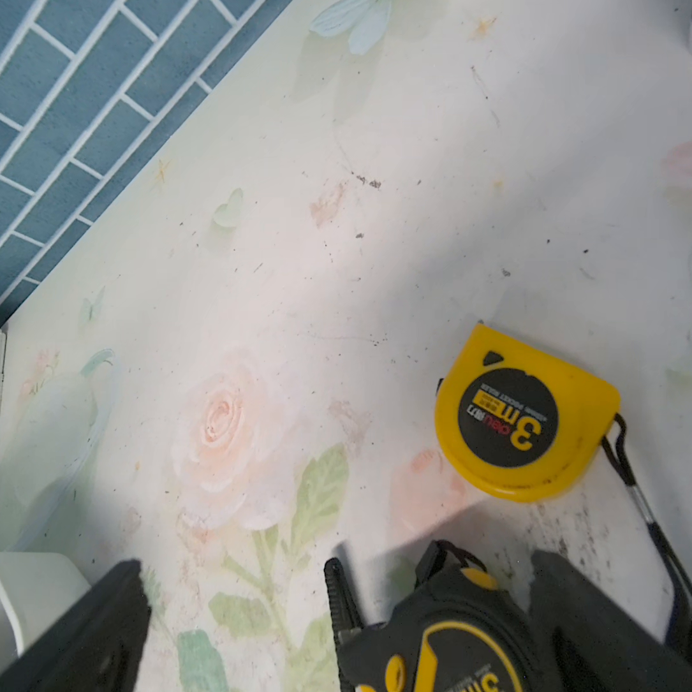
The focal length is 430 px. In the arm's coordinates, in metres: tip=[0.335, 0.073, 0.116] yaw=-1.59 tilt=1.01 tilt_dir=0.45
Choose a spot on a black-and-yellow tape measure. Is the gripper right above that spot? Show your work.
Black-and-yellow tape measure: pixel (442, 647)
Spot straight below the gripper: (472, 552)
Error right in the picture ≈ -0.006 m
Error up in the picture ≈ -0.026 m
Picture right, in the arm's axes = (cos(yaw), sin(yaw)) = (cos(-1.59), sin(-1.59)) = (-0.019, -1.000)
Picture up, in the arm's axes = (-sin(yaw), cos(yaw)) = (1.000, -0.019)
Move = error right × picture right + error up × picture up = -0.006 × (-0.019, -1.000) + (-0.026) × (1.000, -0.019) = (-0.026, 0.006) m
New position = tip + move = (0.335, 0.073) + (-0.026, 0.006) = (0.309, 0.079) m
Length of the move = √((-0.026)² + 0.006²) = 0.027 m
Lined up (within 0.02 m)? 0.027 ≥ 0.02, so no
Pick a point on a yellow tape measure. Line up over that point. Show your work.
Yellow tape measure: pixel (519, 415)
Spot straight below the gripper: (472, 552)
Error right in the picture ≈ 0.027 m
Error up in the picture ≈ 0.045 m
Picture right, in the arm's axes = (cos(yaw), sin(yaw)) = (cos(-1.59), sin(-1.59)) = (-0.019, -1.000)
Picture up, in the arm's axes = (-sin(yaw), cos(yaw)) = (1.000, -0.019)
Move = error right × picture right + error up × picture up = 0.027 × (-0.019, -1.000) + 0.045 × (1.000, -0.019) = (0.044, -0.028) m
New position = tip + move = (0.335, 0.073) + (0.044, -0.028) = (0.379, 0.045) m
Length of the move = √(0.044² + (-0.028)²) = 0.052 m
Lined up already (within 0.02 m)? 0.052 ≥ 0.02, so no
